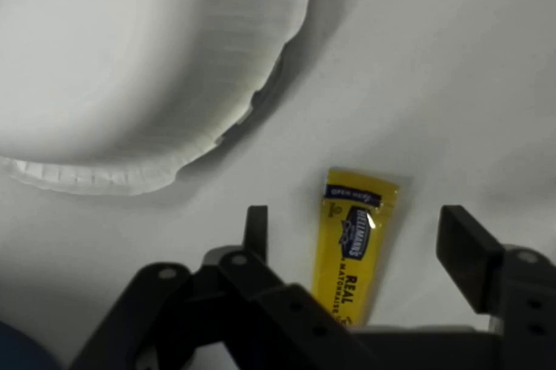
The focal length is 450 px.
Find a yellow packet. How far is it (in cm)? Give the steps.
Pixel: (360, 196)
Opposite edges: (318, 240), (378, 256)
Size in the image = √((378 - 318)² + (256 - 240)²) = 62 px
Physical size ≈ 2.5 cm
Depth = focal length × physical size / size in the image = 450 × 2.5 / 62 = 18.1 cm
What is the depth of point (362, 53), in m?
0.156
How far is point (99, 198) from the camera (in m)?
0.189
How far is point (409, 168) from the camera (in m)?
0.177
